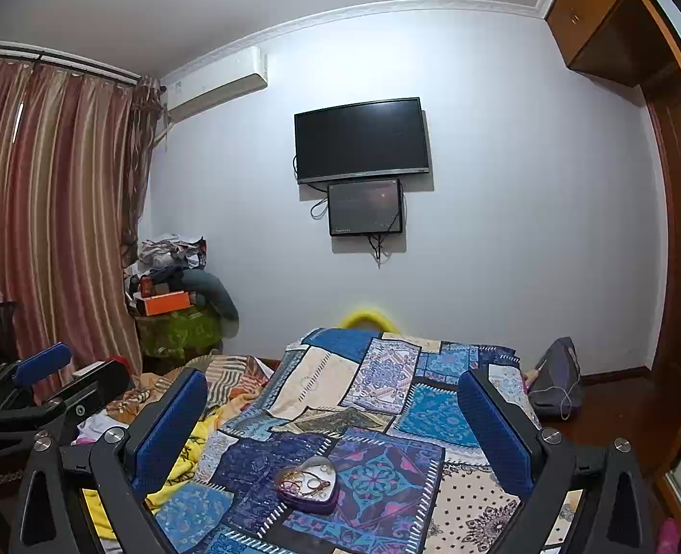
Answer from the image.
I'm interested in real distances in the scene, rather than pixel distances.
> How far from pixel 273,283 is pixel 250,462?
Roughly 1439 mm
> Which is the more faraway one, pixel 507,356 or pixel 273,283?
Pixel 273,283
> Estimate how far from the lens pixel 496,516 is.
Roughly 278 mm
> Let me know the depth of pixel 543,226.
Roughly 1349 mm
> Give me the depth of pixel 132,160.
Roughly 1745 mm
> What's the depth to pixel 250,462?
Roughly 443 mm
> Pixel 437,467 is how far from the camera?
Roughly 406 mm
